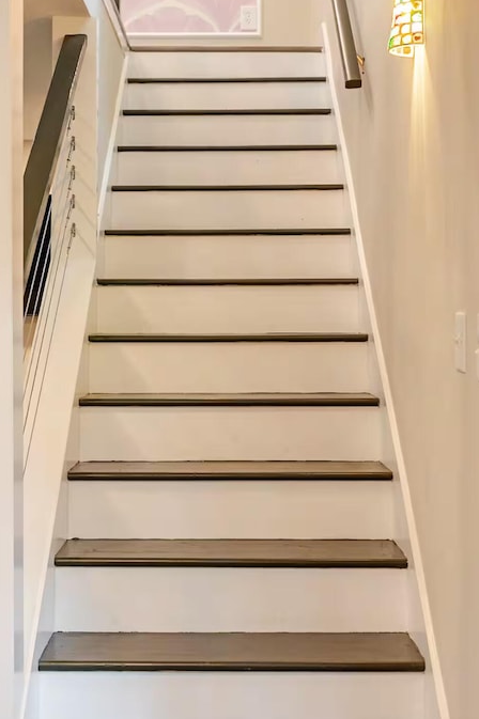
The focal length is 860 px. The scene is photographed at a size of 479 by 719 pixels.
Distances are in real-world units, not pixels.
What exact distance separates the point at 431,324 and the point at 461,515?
0.51 meters

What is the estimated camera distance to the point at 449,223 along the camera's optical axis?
196cm

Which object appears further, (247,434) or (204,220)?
(204,220)

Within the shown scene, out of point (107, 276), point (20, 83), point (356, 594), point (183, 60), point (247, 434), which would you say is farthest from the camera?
point (183, 60)

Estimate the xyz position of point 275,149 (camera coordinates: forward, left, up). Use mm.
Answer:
(3818, -160, 942)

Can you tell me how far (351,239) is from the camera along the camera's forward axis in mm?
3396

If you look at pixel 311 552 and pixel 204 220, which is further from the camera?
pixel 204 220

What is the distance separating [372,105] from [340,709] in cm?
196

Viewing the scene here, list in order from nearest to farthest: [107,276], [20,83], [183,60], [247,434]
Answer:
[20,83] → [247,434] → [107,276] → [183,60]

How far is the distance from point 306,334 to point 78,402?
853 mm

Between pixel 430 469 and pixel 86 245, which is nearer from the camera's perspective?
pixel 430 469

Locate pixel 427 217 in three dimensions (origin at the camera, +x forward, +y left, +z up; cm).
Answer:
(219, -48, 36)

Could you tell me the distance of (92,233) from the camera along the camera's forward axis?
3159mm

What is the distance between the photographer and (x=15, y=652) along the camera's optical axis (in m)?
1.95

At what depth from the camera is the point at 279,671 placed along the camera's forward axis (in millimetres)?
2163

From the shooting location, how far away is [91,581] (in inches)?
93.7

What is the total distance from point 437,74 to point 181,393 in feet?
4.66

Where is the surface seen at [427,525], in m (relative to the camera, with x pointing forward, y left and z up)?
(2.23, -0.48, -0.42)

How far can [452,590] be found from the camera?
1975mm

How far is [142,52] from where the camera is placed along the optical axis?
4.24m

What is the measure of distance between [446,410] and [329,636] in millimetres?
747

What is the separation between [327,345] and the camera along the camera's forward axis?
3.07m

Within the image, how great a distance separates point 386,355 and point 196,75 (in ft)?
7.14
